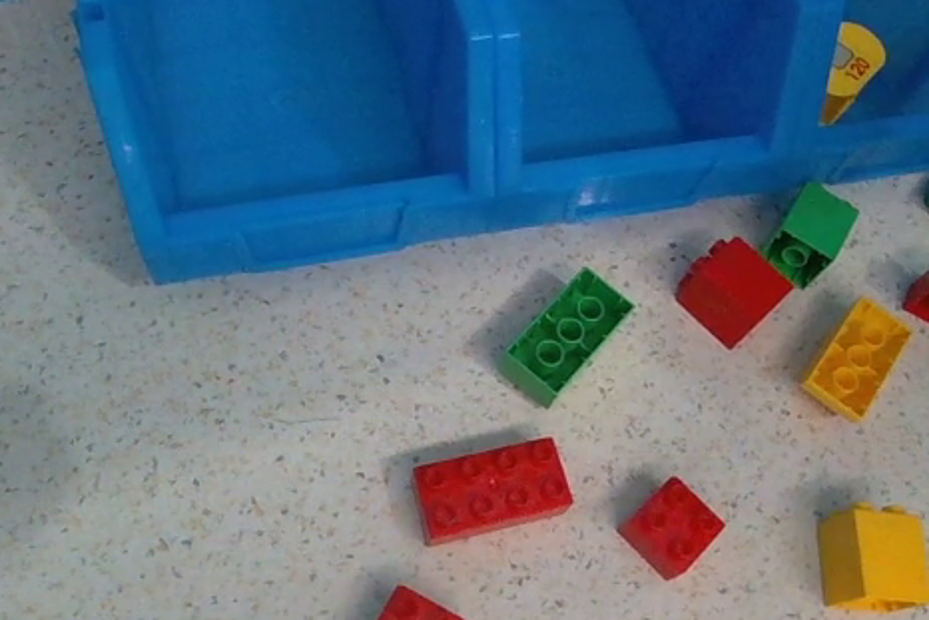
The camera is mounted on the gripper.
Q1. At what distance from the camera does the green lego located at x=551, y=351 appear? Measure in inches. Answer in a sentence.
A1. The range from the camera to the green lego located at x=551, y=351 is 14.2 inches.

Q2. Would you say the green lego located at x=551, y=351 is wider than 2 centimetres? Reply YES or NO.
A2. YES

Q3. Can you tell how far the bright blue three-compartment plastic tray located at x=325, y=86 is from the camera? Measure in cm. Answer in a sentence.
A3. The bright blue three-compartment plastic tray located at x=325, y=86 appears at a camera distance of 42.3 centimetres.

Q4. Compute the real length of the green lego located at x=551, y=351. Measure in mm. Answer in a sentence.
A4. The estimate for the length of the green lego located at x=551, y=351 is 68 millimetres.

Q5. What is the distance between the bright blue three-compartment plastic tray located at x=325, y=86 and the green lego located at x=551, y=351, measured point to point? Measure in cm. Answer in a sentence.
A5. The 3D distance between the bright blue three-compartment plastic tray located at x=325, y=86 and the green lego located at x=551, y=351 comes to 19.9 centimetres.

